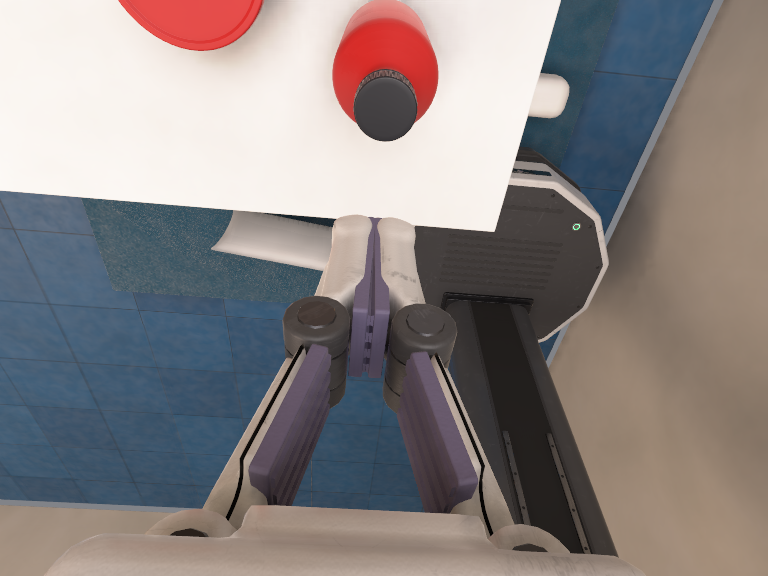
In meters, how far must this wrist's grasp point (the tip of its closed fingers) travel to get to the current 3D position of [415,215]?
0.390

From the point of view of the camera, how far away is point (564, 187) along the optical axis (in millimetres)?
1005

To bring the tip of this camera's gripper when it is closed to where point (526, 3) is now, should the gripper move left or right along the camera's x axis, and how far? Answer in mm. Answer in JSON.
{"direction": "right", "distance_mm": 126}

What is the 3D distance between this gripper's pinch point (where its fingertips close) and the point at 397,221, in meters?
0.018

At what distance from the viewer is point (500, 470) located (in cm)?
80.8

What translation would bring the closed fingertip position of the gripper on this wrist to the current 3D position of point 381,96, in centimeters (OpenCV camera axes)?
(0.2, -10.7, 12.7)

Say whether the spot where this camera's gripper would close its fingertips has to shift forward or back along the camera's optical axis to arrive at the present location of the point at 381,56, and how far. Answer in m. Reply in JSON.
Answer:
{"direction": "forward", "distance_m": 0.153}

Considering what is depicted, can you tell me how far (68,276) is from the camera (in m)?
1.498

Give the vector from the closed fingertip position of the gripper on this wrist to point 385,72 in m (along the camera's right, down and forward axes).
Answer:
(0.005, -0.120, 0.126)

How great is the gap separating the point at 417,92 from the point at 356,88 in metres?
0.041

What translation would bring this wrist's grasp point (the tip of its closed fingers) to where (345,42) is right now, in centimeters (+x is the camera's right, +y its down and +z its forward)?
(-2.2, -16.0, 16.8)

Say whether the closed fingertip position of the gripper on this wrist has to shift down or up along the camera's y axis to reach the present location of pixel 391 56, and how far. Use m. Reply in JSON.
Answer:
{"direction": "up", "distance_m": 0.143}

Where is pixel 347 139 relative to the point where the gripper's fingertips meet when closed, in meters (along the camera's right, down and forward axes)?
(-0.033, -0.147, 0.325)

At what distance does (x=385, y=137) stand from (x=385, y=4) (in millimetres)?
147

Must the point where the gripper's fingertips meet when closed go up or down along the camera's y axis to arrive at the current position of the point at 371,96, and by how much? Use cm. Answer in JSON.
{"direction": "up", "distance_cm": 10.7}

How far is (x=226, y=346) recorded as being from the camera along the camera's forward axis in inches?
66.96

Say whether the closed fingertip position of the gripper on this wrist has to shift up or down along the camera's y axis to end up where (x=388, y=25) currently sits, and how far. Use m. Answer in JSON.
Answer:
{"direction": "up", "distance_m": 0.167}

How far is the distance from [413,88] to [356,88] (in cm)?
4.4

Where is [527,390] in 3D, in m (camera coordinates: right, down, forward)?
(0.303, 0.216, 0.959)

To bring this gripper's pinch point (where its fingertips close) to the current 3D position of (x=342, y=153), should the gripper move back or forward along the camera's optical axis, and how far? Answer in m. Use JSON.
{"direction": "forward", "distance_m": 0.334}
